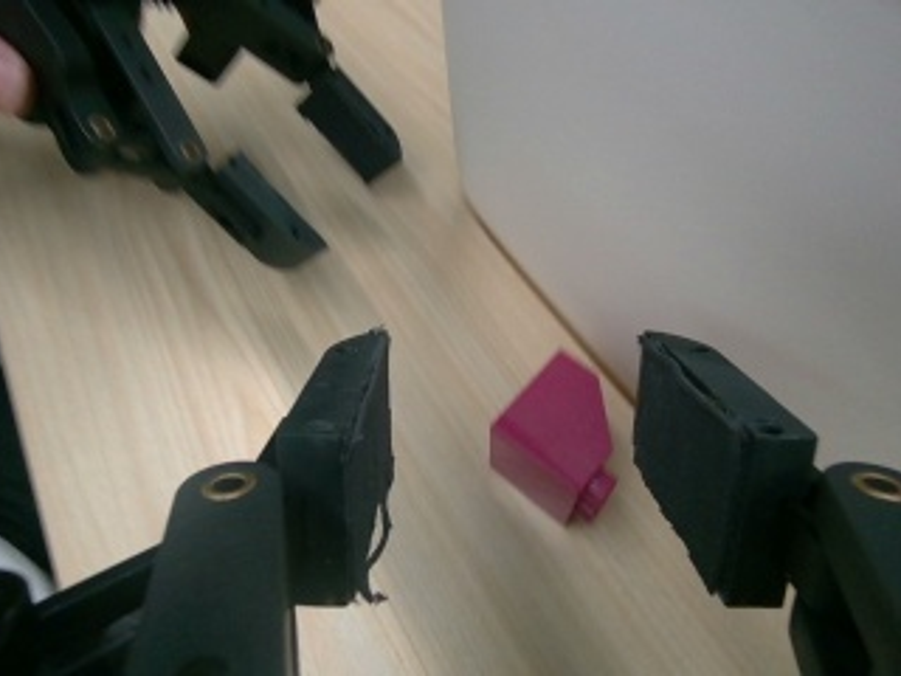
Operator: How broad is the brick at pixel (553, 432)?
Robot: 3.3cm
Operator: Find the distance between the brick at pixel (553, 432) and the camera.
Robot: 16.1cm
